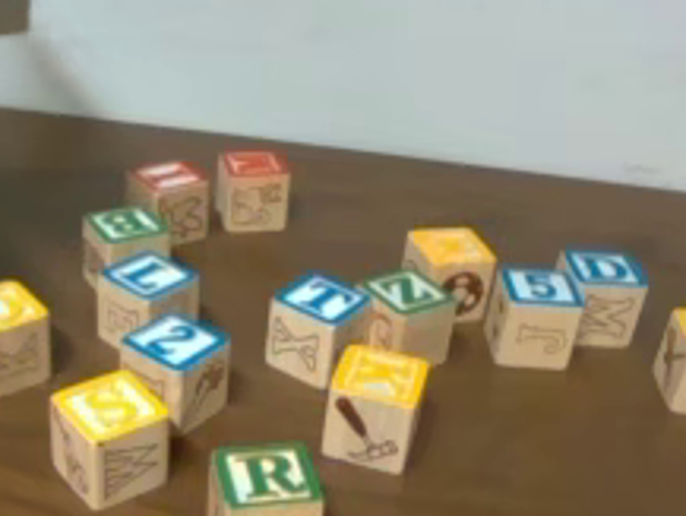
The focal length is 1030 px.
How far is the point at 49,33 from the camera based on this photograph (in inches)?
23.65

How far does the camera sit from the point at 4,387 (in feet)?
1.216

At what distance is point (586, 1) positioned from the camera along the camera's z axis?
57.5 centimetres

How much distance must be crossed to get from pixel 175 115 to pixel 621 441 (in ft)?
1.111

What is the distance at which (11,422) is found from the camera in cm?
36.0

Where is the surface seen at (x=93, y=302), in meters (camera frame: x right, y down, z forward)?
(-0.109, 0.019, 0.439)

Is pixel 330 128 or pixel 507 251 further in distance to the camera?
pixel 330 128

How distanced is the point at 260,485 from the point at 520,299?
0.526 feet

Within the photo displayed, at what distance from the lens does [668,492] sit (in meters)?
0.378

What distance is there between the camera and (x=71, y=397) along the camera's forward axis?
0.329 m

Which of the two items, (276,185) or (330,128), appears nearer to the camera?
(276,185)

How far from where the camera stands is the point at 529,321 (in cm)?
42.5

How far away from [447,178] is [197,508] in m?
0.311

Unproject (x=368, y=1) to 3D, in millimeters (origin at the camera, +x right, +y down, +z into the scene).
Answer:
(11, -138, 583)

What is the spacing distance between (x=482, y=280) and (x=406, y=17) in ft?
0.651

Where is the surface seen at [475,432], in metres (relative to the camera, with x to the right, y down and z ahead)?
(0.049, 0.066, 0.393)

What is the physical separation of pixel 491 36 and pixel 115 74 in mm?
215

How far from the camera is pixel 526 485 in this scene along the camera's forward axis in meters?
0.368

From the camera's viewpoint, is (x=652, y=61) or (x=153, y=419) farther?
(x=652, y=61)

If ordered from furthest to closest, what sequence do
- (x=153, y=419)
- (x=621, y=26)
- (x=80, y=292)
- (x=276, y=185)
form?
(x=621, y=26) > (x=276, y=185) > (x=80, y=292) > (x=153, y=419)

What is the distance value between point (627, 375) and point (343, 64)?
0.825 feet

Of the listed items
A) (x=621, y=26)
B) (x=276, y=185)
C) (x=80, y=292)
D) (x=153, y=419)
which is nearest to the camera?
(x=153, y=419)

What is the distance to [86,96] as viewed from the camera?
618mm
